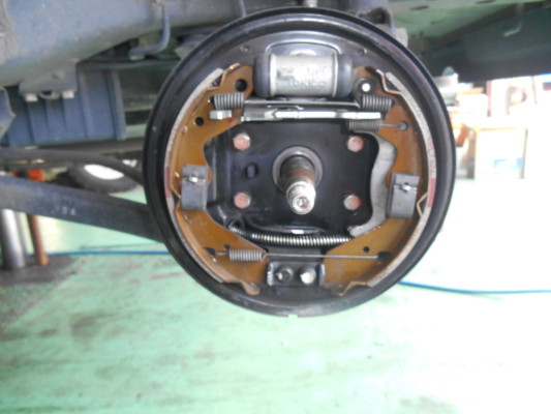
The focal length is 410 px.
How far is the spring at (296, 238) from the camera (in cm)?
32.0
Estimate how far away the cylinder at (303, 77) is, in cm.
28.0
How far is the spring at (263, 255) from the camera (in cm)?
30.7
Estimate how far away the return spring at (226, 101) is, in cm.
27.8
